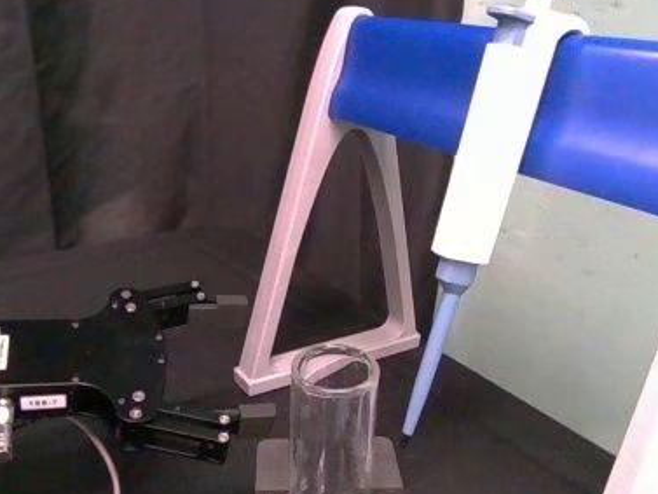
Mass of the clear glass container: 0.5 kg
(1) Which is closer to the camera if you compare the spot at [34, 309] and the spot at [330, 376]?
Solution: spot at [330, 376]
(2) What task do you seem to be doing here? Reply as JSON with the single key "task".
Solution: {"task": "handling lab equipment, probably reaching for the clear glass container"}
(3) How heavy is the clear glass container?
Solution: 0.5 kg
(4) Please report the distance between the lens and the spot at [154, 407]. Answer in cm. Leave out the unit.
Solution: 32.4
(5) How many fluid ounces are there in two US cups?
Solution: Two US cups hold 16 US fluid ounces.
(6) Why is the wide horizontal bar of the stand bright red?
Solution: The bar isn't red; it is blue.
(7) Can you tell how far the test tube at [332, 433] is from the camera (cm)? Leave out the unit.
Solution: 13.9
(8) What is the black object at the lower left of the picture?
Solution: It is a robot gripper with two open fingers.
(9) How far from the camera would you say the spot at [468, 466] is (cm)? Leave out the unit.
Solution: 46.6
